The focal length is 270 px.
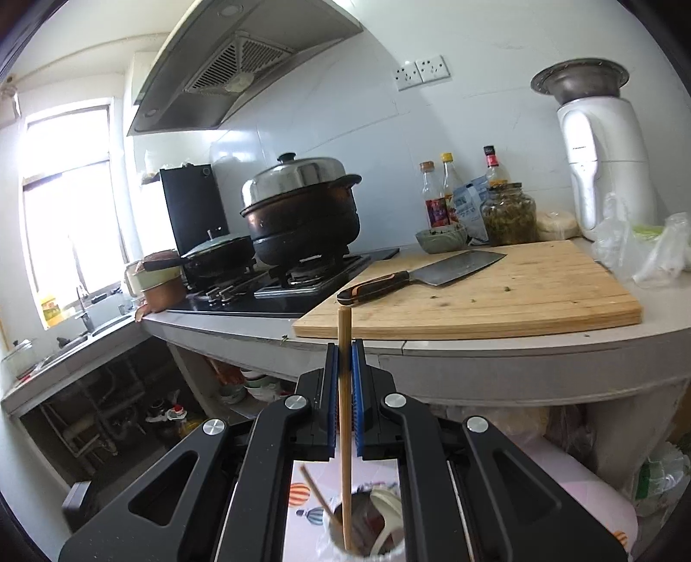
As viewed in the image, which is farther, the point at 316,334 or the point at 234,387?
the point at 234,387

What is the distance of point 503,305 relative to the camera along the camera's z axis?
0.250 m

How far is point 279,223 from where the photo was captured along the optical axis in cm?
52.8

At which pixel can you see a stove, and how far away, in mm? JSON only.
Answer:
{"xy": [302, 276], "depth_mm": 639}

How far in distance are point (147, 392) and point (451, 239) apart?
1631mm

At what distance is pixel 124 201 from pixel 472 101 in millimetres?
1954

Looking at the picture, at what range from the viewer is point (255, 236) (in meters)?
0.577

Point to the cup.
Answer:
(367,527)

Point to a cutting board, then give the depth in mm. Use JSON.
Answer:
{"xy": [496, 294], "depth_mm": 280}

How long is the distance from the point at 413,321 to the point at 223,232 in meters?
1.202

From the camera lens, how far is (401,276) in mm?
397

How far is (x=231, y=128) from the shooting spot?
103.4cm

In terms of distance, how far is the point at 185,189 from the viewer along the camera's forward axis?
3.419 feet

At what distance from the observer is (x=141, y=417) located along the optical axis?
1.065m

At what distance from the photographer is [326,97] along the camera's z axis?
2.492 ft

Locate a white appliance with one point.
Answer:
[605, 172]

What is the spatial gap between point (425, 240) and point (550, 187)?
1.382ft

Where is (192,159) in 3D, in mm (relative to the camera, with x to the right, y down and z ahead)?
(-883, -740, 1255)

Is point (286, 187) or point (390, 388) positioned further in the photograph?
point (286, 187)

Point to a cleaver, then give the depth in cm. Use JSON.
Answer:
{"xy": [423, 274], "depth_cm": 40.2}

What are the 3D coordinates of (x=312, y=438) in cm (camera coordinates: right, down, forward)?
(-0.8, 4.2, 6.4)
